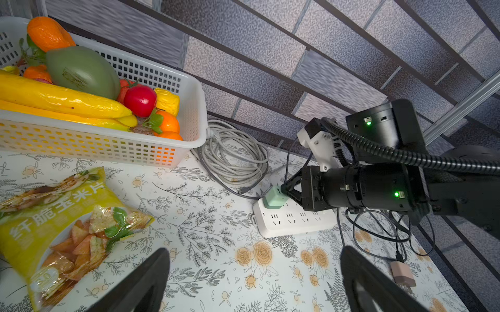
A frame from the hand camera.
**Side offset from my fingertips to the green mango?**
Left: 286 mm.

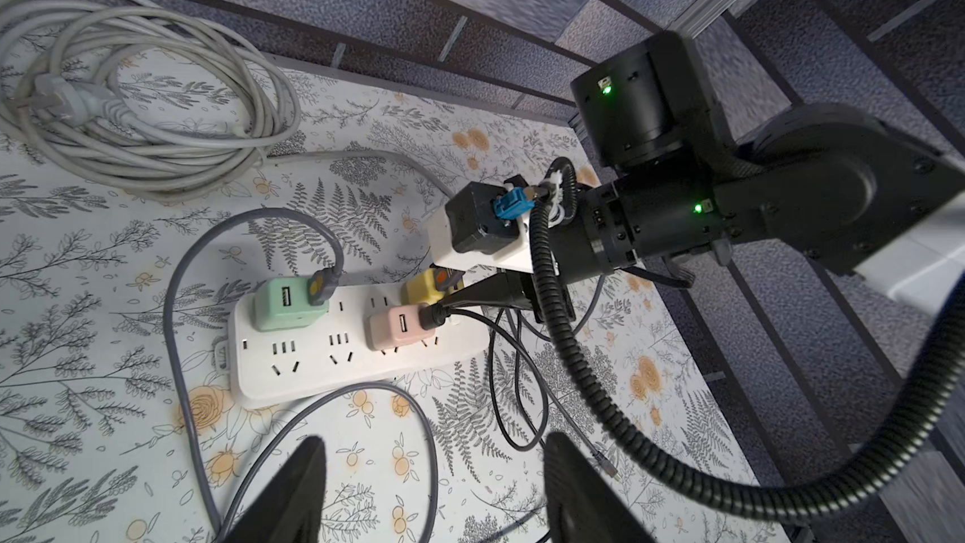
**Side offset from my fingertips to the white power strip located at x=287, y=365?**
Left: 103 mm.

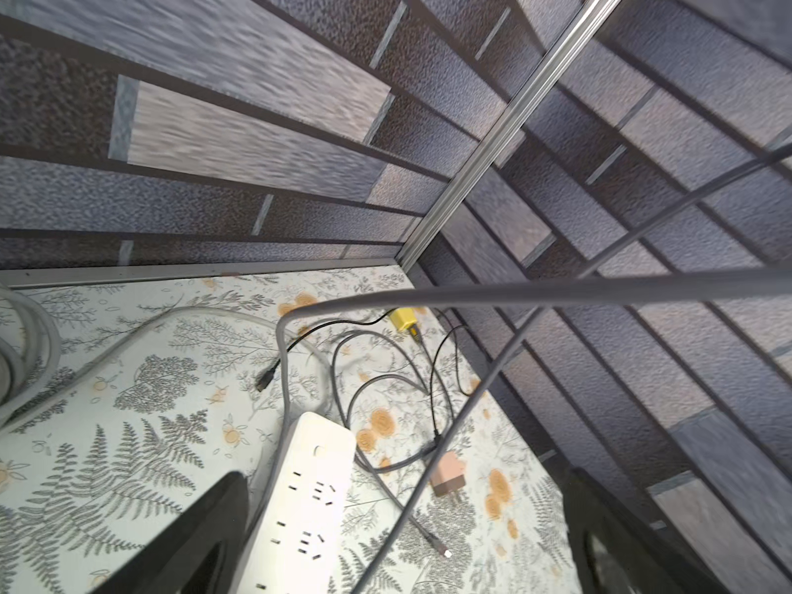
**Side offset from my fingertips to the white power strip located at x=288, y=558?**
Left: 94 mm.

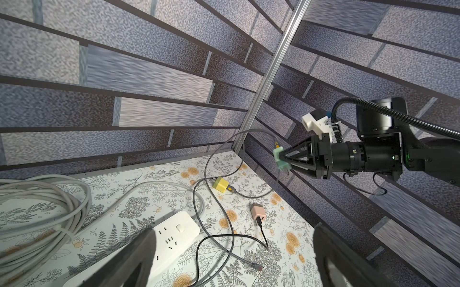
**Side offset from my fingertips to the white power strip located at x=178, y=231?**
Left: 123 mm.

